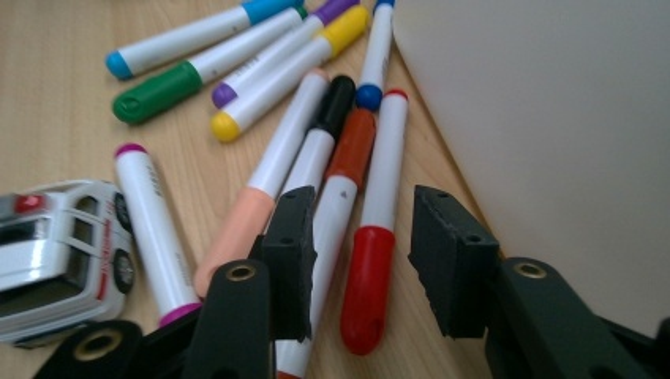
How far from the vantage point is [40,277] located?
0.103 m

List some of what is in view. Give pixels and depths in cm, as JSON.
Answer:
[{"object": "white marker barrels", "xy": [154, 190], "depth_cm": 15.0}]

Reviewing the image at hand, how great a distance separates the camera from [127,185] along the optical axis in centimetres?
15.1

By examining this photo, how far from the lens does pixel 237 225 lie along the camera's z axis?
5.52 inches

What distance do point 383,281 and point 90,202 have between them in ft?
0.378

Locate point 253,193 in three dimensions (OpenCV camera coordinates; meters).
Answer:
(-0.035, 0.002, 0.148)

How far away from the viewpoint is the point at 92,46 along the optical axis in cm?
22.1

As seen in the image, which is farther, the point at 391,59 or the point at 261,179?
the point at 391,59

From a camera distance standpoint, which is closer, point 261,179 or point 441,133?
point 261,179

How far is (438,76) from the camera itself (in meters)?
0.179

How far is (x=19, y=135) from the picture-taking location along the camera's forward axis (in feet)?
0.588

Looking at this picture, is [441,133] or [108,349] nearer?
[108,349]

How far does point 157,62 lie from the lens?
0.679 ft

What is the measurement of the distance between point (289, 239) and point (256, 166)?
3.69 inches

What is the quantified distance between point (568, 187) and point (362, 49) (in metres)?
0.161

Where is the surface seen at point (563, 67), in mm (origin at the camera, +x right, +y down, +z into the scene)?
(71, -38, 105)

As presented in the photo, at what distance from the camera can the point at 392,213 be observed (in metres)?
0.150

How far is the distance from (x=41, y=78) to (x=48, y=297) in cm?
16.1
